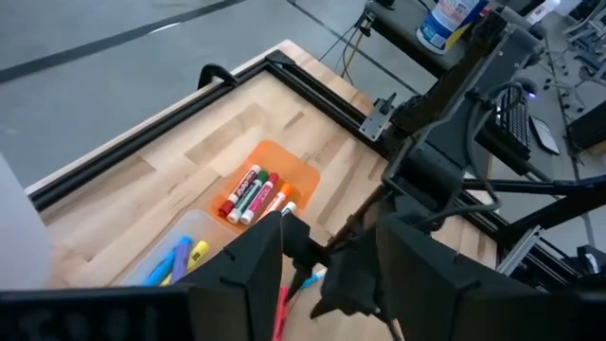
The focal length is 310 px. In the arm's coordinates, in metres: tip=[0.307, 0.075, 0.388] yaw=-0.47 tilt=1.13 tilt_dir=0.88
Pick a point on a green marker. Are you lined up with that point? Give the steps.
Green marker: at (251, 192)
Going straight down, the gripper lands: below the image
Gap right in the image: about 0.035 m
Gap up in the image: about 0.273 m
Image right, in the arm's axes = (cos(yaw), sin(yaw)) = (cos(-0.47), sin(-0.47)) = (0.892, -0.453)
Image up, in the arm's axes = (-sin(yaw), cos(yaw)) = (0.453, 0.892)
Move = gap right * image right + gap up * image up = 0.035 * (0.892, -0.453) + 0.273 * (0.453, 0.892) = (0.155, 0.228) m
New position = tip + move = (0.307, 0.075) + (0.155, 0.228) = (0.462, 0.303) m
Distance to move = sqrt(0.155^2 + 0.228^2) = 0.276 m
Lined up (within 0.02 m)? 0.276 >= 0.02, so no
